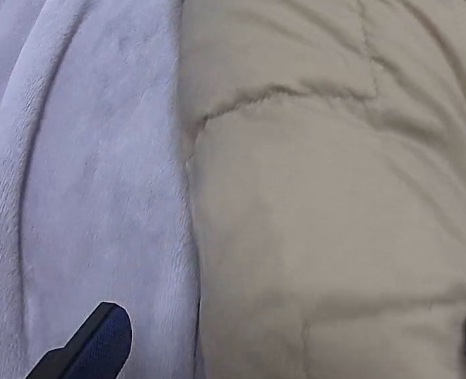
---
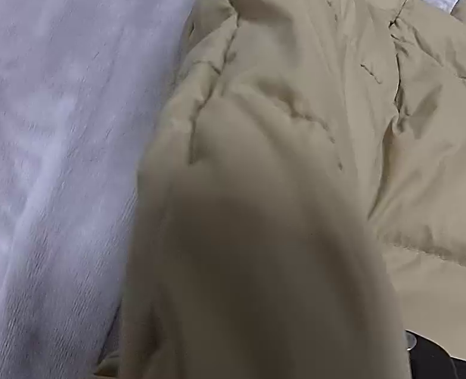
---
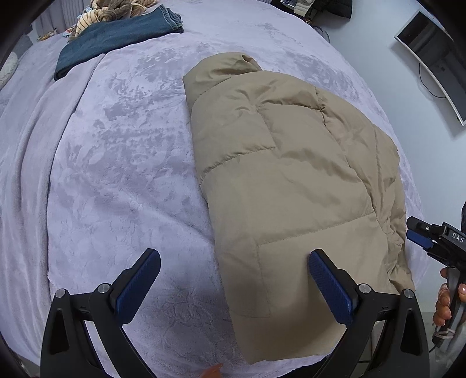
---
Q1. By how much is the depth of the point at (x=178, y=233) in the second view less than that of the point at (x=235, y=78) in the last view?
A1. 3.7 in

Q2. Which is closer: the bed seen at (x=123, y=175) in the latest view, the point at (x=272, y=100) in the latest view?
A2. the point at (x=272, y=100) in the latest view

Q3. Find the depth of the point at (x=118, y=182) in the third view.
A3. 8.5 in

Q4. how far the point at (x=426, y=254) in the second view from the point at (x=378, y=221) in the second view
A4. 1.4 in

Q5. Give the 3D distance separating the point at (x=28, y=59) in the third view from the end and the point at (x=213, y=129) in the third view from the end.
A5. 6.3 in

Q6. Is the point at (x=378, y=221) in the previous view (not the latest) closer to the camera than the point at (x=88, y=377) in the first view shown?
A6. no

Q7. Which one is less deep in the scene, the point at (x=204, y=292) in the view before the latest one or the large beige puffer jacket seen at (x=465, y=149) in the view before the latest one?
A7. the point at (x=204, y=292) in the view before the latest one

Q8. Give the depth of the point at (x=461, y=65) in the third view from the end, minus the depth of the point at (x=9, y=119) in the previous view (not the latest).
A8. -1.5 in

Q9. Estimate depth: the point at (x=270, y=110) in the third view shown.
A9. 6.2 in

